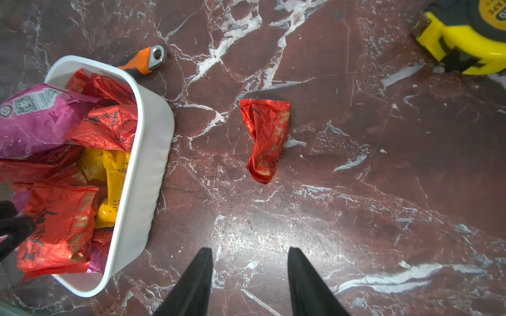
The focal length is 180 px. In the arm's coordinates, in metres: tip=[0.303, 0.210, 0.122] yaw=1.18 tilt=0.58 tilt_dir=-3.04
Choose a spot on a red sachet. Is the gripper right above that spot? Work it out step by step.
Red sachet: at (266, 114)
Where the gripper would land: (278, 208)
Offset right in the picture ≈ -0.009 m
Offset up in the picture ≈ 0.093 m
Picture right, in the arm's axes = (cos(yaw), sin(yaw)) = (cos(1.18), sin(1.18)) = (0.381, 0.925)
Picture up, in the arm's axes = (-sin(yaw), cos(yaw)) = (-0.925, 0.381)
Move = offset right · picture right + offset up · picture up = -0.009 · (0.381, 0.925) + 0.093 · (-0.925, 0.381) = (-0.089, 0.027) m
Goal = tip + move = (0.303, 0.210) + (-0.089, 0.027) = (0.214, 0.237) m
Length of the move = √((-0.089)² + 0.027²) = 0.093 m
Lined up (within 0.02 m)? 0.093 ≥ 0.02, so no
